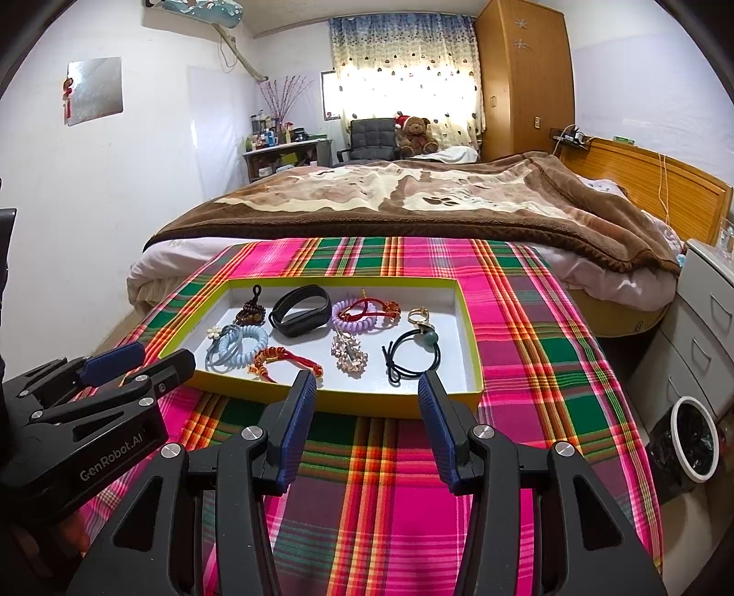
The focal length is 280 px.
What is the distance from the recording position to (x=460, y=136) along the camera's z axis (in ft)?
7.079

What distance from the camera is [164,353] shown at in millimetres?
219

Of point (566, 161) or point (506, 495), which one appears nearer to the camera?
point (506, 495)

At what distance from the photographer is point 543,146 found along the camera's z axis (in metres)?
1.459

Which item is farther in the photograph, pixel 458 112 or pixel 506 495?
pixel 458 112

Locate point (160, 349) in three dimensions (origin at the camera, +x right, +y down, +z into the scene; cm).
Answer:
(-24.2, 4.9, 26.9)

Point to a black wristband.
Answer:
(299, 309)

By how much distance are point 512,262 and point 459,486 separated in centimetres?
38.1

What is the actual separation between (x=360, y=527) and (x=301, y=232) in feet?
1.952

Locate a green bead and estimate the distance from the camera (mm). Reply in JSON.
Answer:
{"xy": [430, 339], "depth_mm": 248}

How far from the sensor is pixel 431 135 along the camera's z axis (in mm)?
2191

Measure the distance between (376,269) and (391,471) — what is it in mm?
271

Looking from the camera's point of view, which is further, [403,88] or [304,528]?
[403,88]

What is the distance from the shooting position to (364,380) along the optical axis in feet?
0.742

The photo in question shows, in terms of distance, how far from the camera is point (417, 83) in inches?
77.14

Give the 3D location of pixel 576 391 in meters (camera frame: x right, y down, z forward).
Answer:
(0.184, 0.073, 0.188)

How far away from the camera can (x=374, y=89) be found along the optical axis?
2.049 metres

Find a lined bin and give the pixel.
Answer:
(688, 439)

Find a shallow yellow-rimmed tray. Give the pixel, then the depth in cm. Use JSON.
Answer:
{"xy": [472, 341], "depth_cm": 21.4}

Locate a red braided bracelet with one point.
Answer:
(284, 354)

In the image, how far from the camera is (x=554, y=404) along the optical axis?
0.603 ft

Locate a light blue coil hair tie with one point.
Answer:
(240, 344)

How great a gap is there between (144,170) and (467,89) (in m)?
2.634
